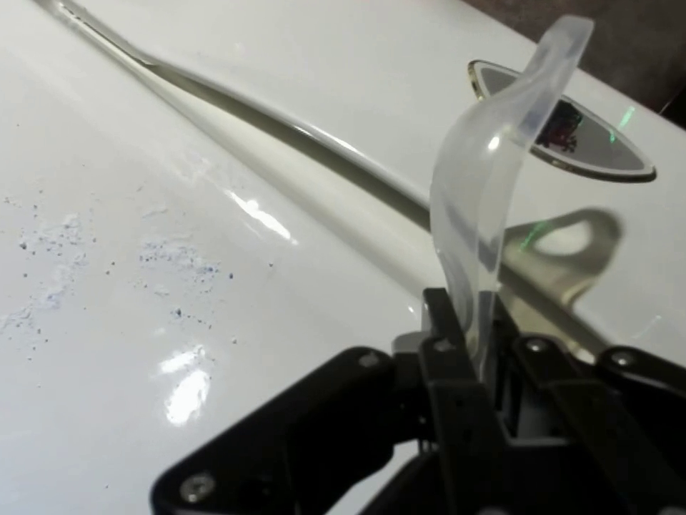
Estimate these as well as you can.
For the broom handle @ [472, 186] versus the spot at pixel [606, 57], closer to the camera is the broom handle @ [472, 186].
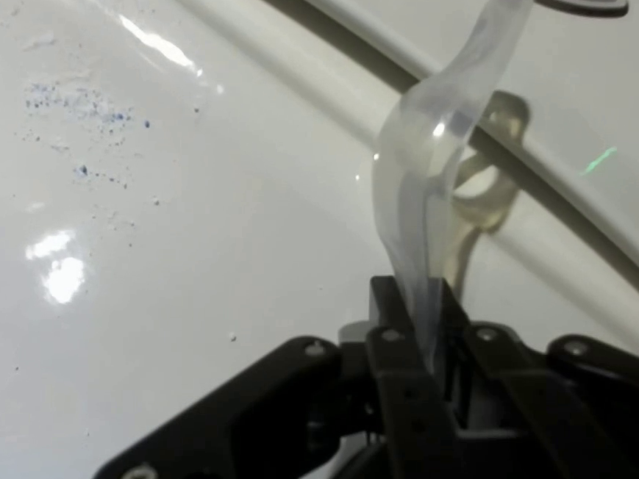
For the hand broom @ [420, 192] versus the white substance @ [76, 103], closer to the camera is the hand broom.
